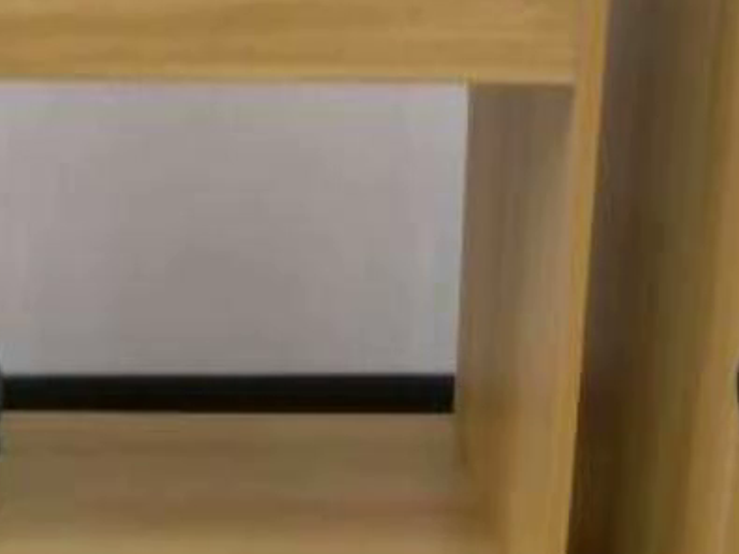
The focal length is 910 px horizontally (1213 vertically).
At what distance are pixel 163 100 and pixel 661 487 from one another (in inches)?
30.01

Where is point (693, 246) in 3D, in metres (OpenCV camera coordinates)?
(0.223, -0.015, 0.652)

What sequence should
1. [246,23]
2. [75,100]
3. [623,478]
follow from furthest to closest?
1. [75,100]
2. [623,478]
3. [246,23]

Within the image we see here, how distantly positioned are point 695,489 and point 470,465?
296 millimetres

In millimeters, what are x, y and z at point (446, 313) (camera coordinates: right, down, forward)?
(104, 40, 1278)

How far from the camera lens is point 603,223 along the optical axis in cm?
83.6

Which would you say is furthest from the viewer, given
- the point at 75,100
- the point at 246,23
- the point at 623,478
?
the point at 75,100

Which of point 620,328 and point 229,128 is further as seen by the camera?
point 229,128

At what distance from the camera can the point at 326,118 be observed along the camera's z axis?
1221 millimetres

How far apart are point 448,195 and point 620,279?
1.597 ft

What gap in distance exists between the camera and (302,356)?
1.273 metres

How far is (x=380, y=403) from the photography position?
4.201ft

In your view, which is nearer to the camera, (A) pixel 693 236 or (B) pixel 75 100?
(A) pixel 693 236

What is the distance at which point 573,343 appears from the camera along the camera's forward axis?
24.49 inches

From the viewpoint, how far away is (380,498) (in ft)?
2.832

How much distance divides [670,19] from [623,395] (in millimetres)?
227

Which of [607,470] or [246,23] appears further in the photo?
[607,470]

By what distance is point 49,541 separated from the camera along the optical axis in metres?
0.768

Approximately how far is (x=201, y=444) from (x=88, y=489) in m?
0.133

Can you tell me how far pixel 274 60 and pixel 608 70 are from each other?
370mm

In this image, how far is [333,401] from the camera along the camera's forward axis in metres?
1.277

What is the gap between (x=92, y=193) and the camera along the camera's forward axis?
121.3 cm

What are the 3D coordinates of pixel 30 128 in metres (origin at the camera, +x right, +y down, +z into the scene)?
(-0.450, -0.147, 1.194)
